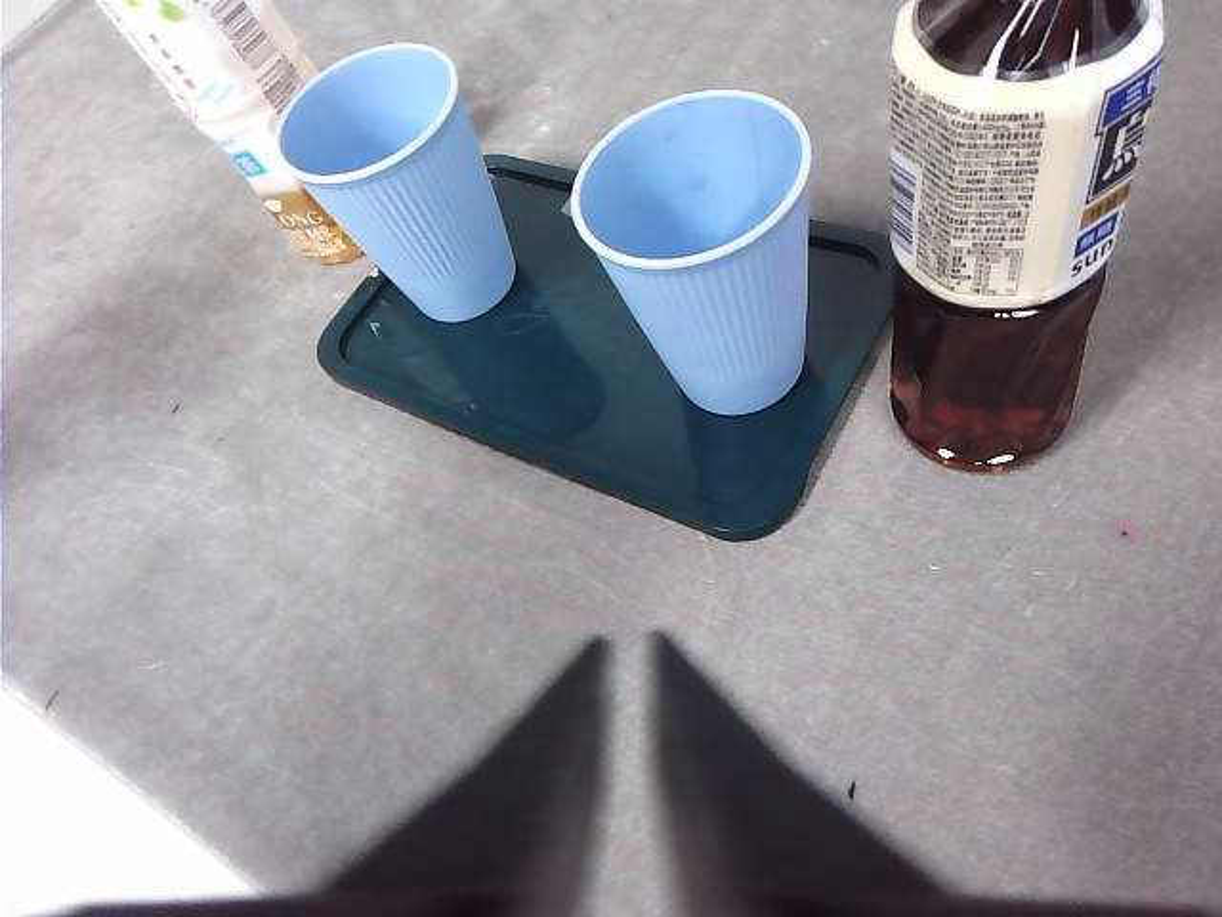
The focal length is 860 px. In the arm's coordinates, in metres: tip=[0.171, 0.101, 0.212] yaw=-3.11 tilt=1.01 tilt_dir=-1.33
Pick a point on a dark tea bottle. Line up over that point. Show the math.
Dark tea bottle: pixel (1005, 209)
Where the gripper would land: (808, 885)
Error right in the image: about 0.079 m
Error up in the image: about 0.122 m
Image right, in the arm's axes = (cos(yaw), sin(yaw)) = (cos(-3.11), sin(-3.11)) = (-1.000, -0.032)
Image up, in the arm's axes = (-sin(yaw), cos(yaw)) = (0.032, -1.000)
Move = error right * image right + error up * image up = 0.079 * (-1.000, -0.032) + 0.122 * (0.032, -1.000) = (-0.075, -0.125) m
Goal = tip + move = (0.171, 0.101) + (-0.075, -0.125) = (0.096, -0.024) m
Distance to move = sqrt((-0.075)^2 + (-0.125)^2) = 0.146 m
Lined up to begin with (within 0.02 m)? 0.146 >= 0.02, so no
